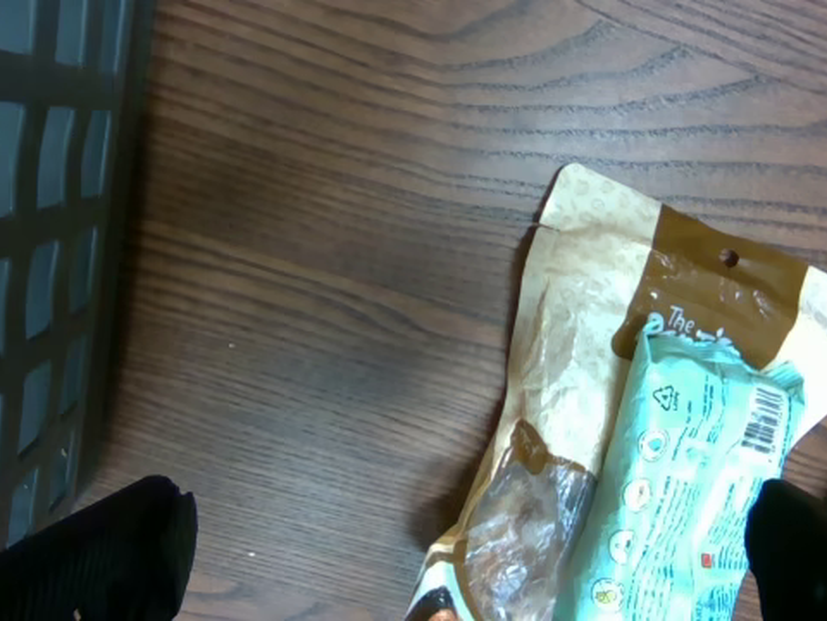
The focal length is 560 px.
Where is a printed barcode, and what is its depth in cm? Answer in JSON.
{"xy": [769, 402], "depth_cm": 21.5}
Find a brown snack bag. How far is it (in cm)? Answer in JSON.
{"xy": [631, 269], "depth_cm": 21.4}
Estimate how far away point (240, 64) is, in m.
0.208
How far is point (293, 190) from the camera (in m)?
0.221
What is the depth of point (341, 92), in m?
0.212
